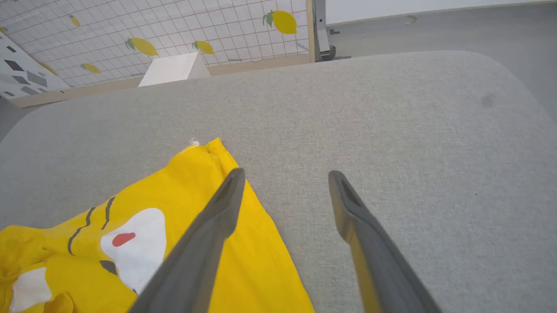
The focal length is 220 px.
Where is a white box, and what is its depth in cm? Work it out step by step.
Location: (179, 68)
Edge pixels: (146, 72), (204, 64)
Apparent span = sqrt((204 - 146)^2 + (72 - 64)^2) = 59 px
Real span: about 24.9 cm
Depth = focal length * real span / apparent span = 220 * 24.9 / 59 = 92.8 cm
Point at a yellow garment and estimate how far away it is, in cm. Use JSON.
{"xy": [78, 265], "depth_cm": 25.6}
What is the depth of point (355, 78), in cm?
35.4
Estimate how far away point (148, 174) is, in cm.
31.1
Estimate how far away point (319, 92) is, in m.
0.346
